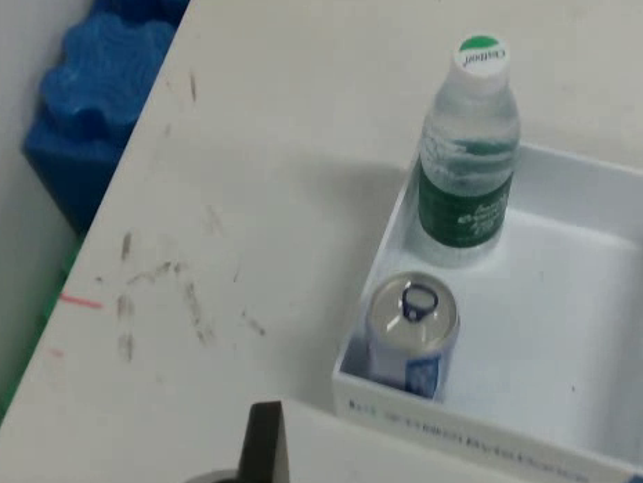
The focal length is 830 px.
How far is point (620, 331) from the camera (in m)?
0.577
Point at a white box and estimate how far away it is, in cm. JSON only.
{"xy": [627, 277], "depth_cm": 59.4}
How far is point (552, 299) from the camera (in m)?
0.590
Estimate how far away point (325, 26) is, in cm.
71.3
